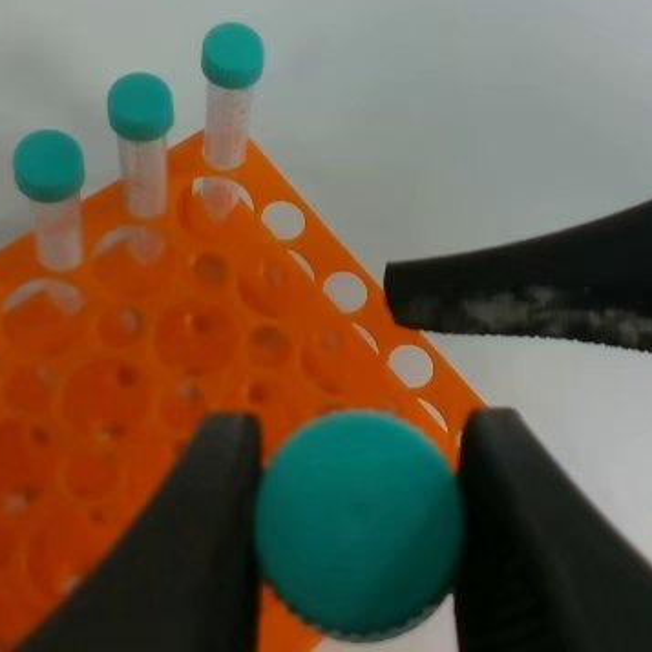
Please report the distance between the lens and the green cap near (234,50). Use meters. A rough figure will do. 0.36
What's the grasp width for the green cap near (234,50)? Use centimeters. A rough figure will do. 2
